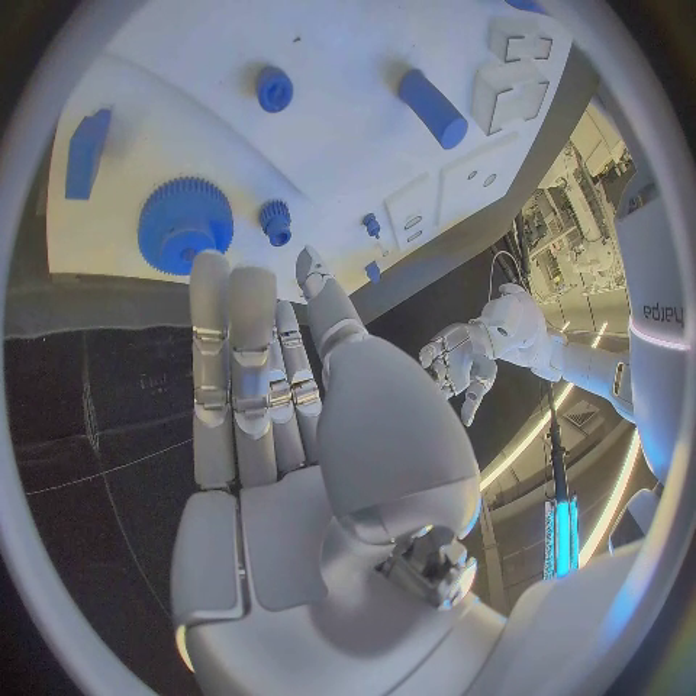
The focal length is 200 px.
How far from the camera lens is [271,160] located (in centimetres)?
8.1

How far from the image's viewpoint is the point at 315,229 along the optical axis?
6.60 inches

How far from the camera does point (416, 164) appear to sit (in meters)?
0.135

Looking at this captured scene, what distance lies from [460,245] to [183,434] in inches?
36.19

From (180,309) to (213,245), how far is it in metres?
0.113

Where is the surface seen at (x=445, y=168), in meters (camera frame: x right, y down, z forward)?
(0.104, -0.142, 0.147)

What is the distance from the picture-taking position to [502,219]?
35.0 cm

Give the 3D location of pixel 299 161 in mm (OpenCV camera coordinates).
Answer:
(-24, -84, 90)

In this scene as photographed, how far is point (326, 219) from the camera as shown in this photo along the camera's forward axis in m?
0.162

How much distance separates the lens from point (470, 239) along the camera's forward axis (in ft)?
1.293

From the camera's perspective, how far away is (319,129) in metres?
0.078

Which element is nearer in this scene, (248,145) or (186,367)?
(248,145)

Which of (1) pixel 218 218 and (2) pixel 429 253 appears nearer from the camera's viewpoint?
(1) pixel 218 218

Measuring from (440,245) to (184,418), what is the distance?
81.9cm

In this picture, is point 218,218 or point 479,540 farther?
point 479,540

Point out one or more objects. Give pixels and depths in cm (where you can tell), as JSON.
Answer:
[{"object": "small blue gear", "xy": [274, 218], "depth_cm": 11.6}, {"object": "large blue gear", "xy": [186, 221], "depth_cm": 7.5}, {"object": "flat blue block", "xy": [87, 150]}]

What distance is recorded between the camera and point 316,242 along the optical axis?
0.186 metres

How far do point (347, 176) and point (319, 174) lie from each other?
0.081ft
